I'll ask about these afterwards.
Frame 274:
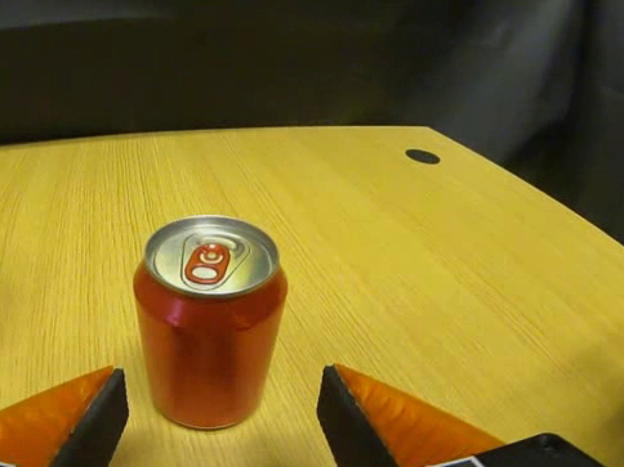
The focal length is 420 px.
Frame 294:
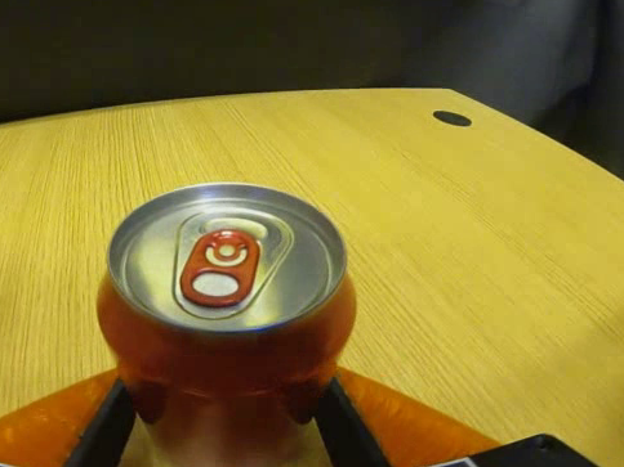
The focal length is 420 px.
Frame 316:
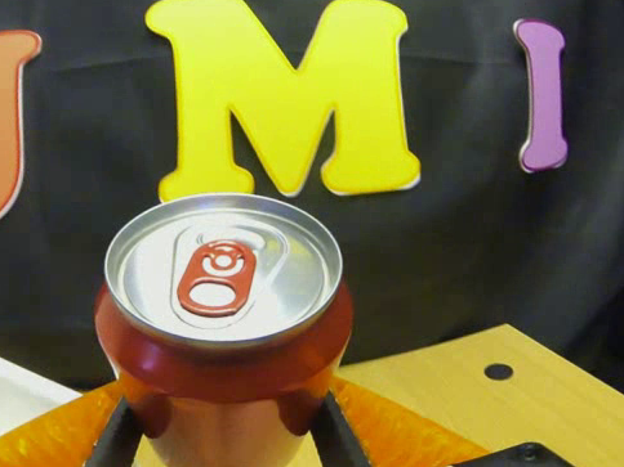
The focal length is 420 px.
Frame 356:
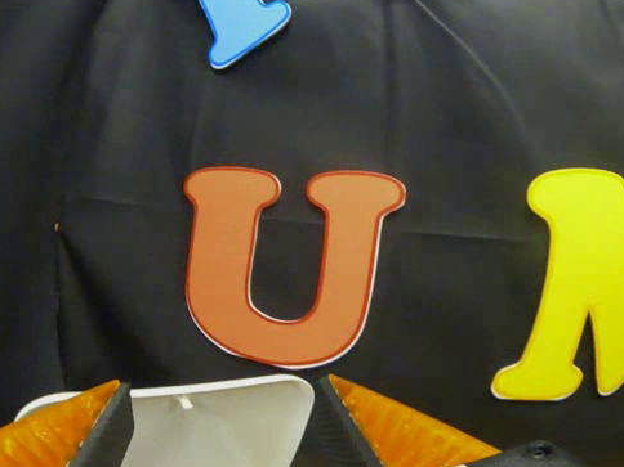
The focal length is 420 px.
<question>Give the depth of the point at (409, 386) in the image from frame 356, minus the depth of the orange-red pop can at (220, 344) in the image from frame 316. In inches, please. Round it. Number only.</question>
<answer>15</answer>
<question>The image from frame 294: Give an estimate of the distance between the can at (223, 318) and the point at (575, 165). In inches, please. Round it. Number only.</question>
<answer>20</answer>
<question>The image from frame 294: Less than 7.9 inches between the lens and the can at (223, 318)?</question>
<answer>yes</answer>
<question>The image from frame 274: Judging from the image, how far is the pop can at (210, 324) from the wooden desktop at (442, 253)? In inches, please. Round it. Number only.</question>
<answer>11</answer>
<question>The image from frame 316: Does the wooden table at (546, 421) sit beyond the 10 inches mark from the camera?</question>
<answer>yes</answer>
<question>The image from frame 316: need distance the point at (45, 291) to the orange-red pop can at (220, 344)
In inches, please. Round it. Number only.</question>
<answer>20</answer>
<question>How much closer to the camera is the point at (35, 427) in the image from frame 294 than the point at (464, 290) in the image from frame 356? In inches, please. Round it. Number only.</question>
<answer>14</answer>
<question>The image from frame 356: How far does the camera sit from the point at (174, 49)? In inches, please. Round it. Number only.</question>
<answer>24</answer>
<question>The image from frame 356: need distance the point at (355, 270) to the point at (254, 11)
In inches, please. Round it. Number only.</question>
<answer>19</answer>
